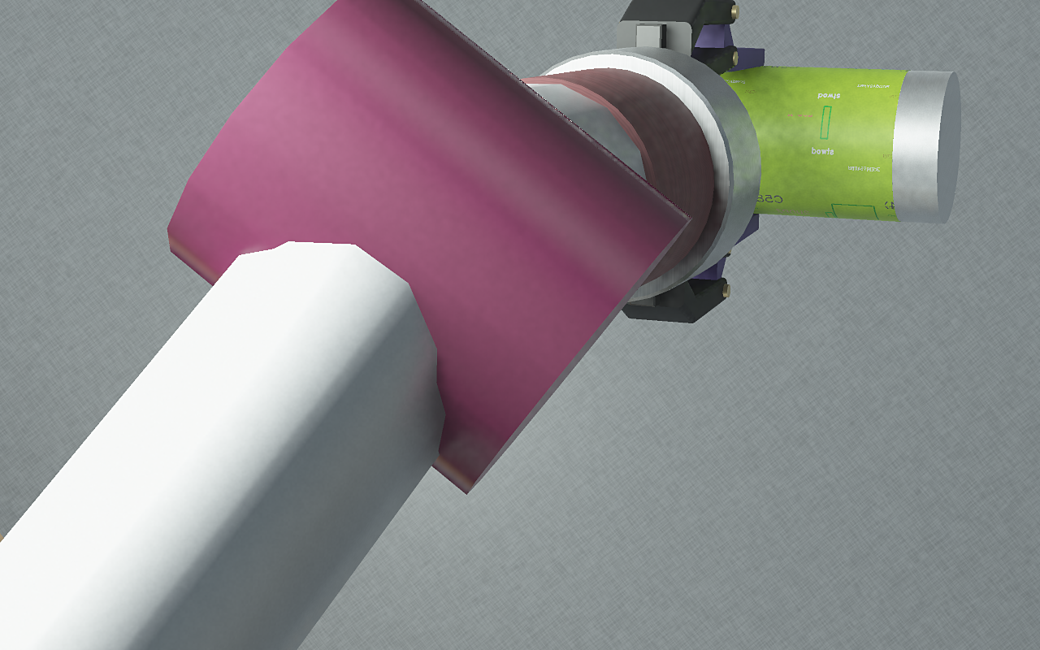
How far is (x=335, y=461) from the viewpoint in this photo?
15.50 inches

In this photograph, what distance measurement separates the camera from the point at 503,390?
1.332 ft

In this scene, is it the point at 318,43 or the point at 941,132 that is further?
the point at 941,132

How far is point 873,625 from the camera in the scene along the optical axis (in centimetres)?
161.8

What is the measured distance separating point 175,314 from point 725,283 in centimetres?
105.2

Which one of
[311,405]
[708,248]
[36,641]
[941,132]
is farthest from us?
[941,132]

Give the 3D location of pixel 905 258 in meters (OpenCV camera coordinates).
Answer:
(0.327, -0.056, 1.643)

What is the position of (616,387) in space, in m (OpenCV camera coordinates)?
(0.081, 0.053, 1.634)

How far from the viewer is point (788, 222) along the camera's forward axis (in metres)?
1.646

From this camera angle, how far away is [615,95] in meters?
0.510

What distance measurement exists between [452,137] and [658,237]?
49mm

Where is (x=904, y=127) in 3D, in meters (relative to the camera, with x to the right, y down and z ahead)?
(0.129, -0.067, 0.650)

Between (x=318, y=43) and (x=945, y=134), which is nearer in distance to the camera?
(x=318, y=43)

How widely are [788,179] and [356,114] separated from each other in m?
0.291

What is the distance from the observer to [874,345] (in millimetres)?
1637

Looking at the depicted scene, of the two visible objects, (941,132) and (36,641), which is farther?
(941,132)

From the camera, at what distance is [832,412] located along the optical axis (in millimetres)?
1632

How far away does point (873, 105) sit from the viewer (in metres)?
0.656

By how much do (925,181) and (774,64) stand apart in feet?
3.359

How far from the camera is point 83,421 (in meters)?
1.633

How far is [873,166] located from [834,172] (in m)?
0.014

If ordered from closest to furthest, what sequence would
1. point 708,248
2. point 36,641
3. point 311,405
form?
point 36,641
point 311,405
point 708,248

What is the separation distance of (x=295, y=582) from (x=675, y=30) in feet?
0.866
